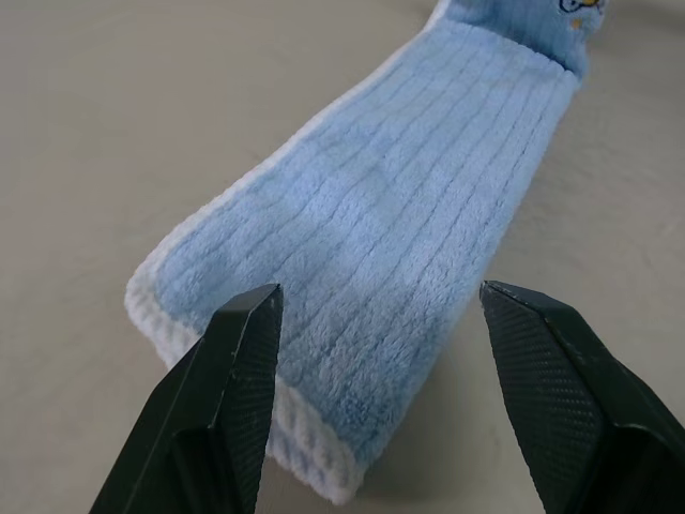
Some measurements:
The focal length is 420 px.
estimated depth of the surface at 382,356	12.2 cm.
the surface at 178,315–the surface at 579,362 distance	9.9 cm.
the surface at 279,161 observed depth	16.9 cm.
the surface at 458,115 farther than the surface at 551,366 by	14.0 cm.
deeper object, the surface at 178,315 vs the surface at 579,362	The surface at 178,315.
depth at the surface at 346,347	12.1 cm.
